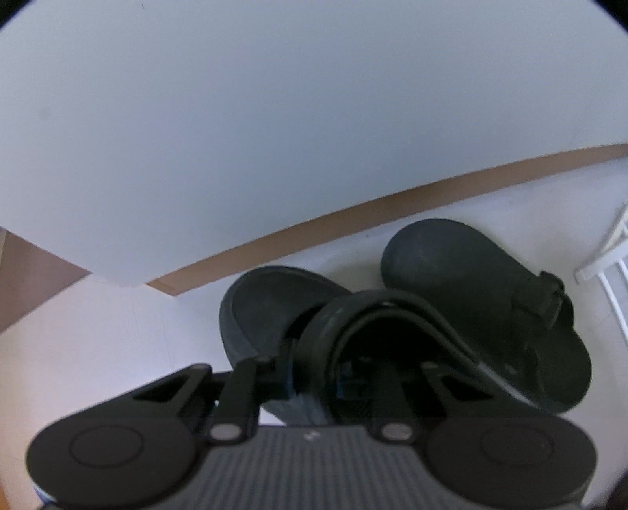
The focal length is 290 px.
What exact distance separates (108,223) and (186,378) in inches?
5.54

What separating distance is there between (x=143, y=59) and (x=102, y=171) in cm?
7.0

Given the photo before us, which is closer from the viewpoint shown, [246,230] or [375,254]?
[246,230]

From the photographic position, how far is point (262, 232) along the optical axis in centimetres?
23.7

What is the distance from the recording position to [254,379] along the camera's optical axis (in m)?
0.083

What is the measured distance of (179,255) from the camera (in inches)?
8.87

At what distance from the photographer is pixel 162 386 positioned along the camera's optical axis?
7.3 centimetres

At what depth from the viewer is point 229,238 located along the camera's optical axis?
9.02 inches

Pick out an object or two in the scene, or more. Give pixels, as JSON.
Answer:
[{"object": "dark grey clog", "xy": [267, 306]}, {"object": "matching clog", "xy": [472, 282]}]

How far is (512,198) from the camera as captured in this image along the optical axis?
30.6 centimetres

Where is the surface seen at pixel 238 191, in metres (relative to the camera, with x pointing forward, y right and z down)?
(0.184, -0.050, -0.042)

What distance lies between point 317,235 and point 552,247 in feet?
0.996

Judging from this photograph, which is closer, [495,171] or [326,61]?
[326,61]

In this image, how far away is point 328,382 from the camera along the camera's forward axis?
0.309 ft

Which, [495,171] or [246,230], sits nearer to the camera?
[246,230]

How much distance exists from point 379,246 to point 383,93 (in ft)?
0.622

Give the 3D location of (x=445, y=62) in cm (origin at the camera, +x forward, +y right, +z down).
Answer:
(11.9, 7.0, -10.6)

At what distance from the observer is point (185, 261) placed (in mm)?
237
